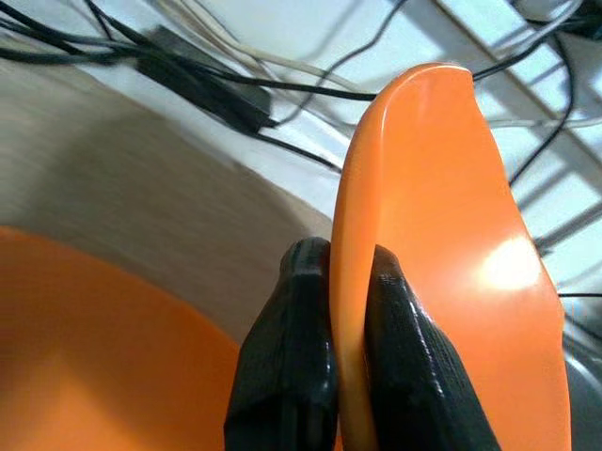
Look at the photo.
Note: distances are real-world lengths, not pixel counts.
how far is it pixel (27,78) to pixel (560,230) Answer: Roughly 59.0 cm in a straight line.
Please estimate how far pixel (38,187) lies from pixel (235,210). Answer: Close to 13.3 cm.
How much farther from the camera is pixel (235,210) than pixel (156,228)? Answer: Depth difference is 6.4 cm.
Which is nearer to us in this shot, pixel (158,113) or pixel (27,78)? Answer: Pixel (27,78) is in front.
